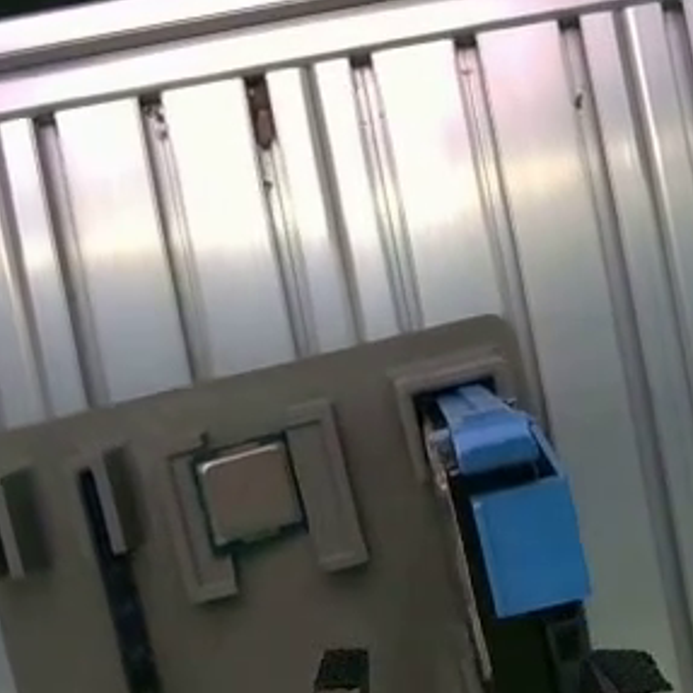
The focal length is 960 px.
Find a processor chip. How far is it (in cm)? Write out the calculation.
Location: (245, 493)
Endpoints: (237, 446), (261, 540)
Size in the image = sqrt((261 - 237)^2 + (540 - 446)^2) = 97 px
True size: about 3.4 cm
Distance = focal length * true size / size in the image = 960 * 3.4 / 97 = 33.6 cm
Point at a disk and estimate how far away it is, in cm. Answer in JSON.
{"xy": [508, 517], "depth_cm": 20.0}
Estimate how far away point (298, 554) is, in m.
0.350
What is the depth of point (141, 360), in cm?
35.7
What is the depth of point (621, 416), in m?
0.362
